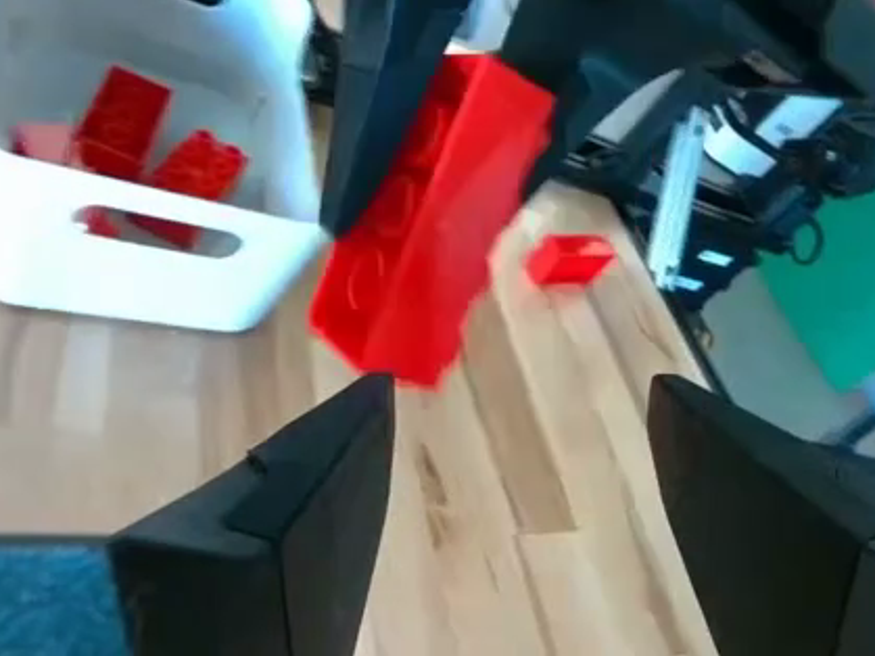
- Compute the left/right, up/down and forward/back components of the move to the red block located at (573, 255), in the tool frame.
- right 5.7 centimeters, down 8.0 centimeters, forward 34.6 centimeters
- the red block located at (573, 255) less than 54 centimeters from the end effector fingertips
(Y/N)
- Y
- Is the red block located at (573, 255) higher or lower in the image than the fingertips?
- higher
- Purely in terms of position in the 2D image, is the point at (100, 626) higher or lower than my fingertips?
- lower
